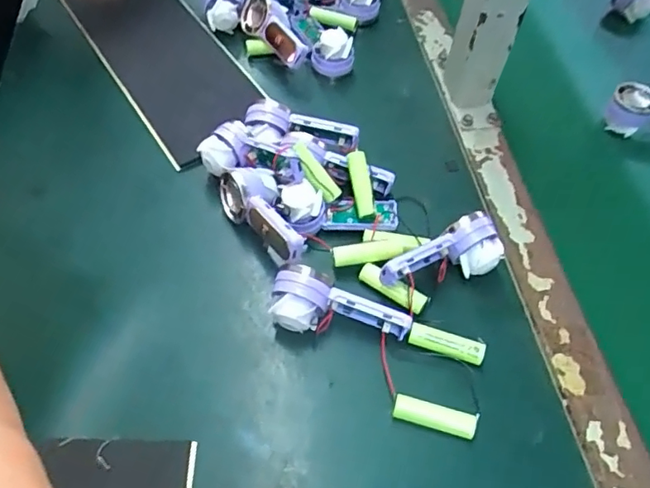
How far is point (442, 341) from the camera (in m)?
0.362
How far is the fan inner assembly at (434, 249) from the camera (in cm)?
38.8
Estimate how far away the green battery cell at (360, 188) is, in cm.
41.4
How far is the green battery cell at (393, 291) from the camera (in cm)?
38.9
